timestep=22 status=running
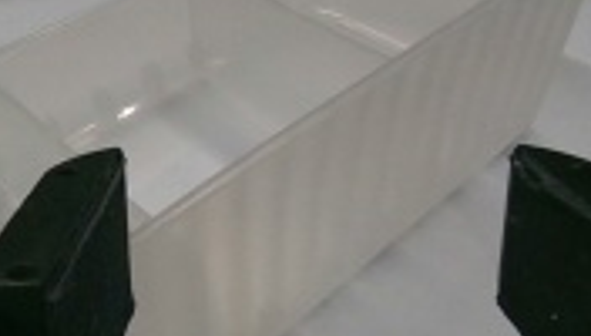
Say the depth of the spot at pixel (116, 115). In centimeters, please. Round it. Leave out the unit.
30
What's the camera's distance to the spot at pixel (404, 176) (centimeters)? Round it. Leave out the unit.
23
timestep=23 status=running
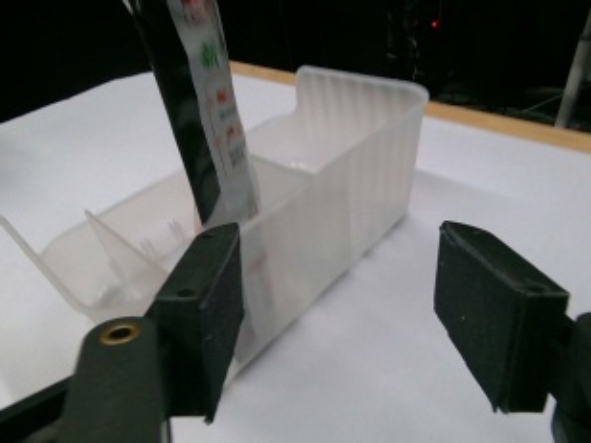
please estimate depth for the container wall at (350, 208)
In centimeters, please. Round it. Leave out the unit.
24
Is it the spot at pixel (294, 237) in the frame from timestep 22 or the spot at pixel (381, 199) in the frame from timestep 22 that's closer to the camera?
spot at pixel (294, 237) in the frame from timestep 22
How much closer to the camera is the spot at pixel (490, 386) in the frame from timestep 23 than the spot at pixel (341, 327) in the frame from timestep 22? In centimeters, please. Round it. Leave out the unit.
16
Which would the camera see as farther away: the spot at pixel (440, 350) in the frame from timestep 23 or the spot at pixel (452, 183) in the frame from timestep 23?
spot at pixel (452, 183) in the frame from timestep 23
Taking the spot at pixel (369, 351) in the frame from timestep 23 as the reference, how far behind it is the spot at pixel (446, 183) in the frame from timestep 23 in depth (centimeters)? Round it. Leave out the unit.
11
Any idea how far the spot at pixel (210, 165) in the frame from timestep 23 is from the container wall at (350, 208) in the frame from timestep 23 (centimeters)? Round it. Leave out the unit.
11
